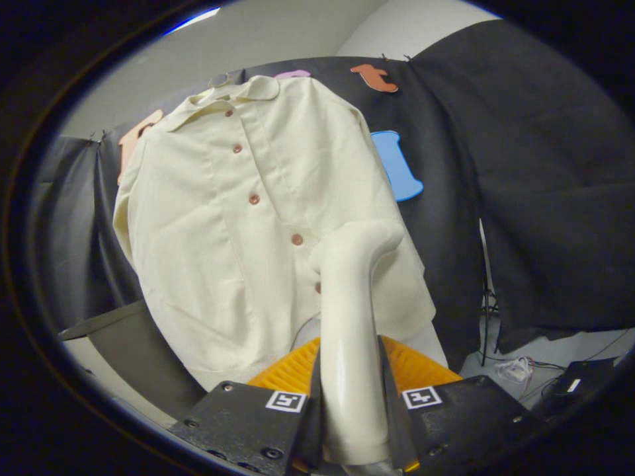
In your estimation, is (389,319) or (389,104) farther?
(389,104)

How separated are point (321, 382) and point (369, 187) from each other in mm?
262

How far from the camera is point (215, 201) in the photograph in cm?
26.6

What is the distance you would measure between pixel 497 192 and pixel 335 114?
0.726m

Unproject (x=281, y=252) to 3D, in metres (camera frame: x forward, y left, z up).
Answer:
(0.261, 0.044, -0.020)

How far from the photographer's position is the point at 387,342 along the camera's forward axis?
0.120 metres

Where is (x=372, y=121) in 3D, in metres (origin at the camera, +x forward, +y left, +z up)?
(0.679, -0.180, 0.499)

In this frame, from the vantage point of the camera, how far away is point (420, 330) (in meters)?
0.245

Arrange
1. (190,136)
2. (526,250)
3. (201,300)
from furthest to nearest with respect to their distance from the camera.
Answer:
(526,250), (190,136), (201,300)

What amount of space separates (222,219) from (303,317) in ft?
0.571

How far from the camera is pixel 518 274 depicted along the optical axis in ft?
2.030

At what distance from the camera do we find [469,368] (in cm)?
78.7

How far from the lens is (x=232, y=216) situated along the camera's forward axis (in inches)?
10.44

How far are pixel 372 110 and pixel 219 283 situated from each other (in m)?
0.831

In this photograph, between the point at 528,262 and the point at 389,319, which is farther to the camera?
the point at 528,262

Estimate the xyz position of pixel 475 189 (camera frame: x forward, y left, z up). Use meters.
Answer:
(0.680, -0.618, 0.237)

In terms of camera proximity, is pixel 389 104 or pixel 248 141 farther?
pixel 389 104

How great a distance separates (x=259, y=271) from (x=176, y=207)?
0.163 m

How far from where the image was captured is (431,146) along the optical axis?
0.665m

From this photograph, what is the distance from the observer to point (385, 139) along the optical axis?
653 millimetres

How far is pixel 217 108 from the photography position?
0.281m

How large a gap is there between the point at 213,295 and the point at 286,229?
13.5cm

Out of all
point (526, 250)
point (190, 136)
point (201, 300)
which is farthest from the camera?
point (526, 250)
